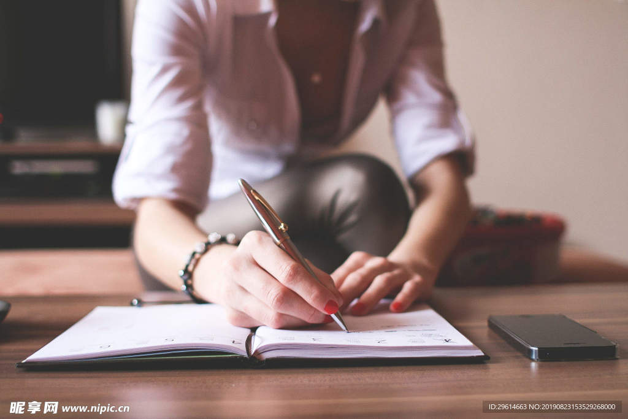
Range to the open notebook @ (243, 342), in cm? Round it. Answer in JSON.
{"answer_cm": 45}
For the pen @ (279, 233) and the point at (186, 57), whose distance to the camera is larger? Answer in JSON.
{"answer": "point at (186, 57)"}
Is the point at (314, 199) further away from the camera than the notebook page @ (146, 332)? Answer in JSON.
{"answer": true}
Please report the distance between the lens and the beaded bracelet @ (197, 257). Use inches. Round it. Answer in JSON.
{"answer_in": 22}
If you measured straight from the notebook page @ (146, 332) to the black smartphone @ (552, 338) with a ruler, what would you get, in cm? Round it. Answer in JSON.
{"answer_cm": 27}
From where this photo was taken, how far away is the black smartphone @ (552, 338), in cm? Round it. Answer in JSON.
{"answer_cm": 46}
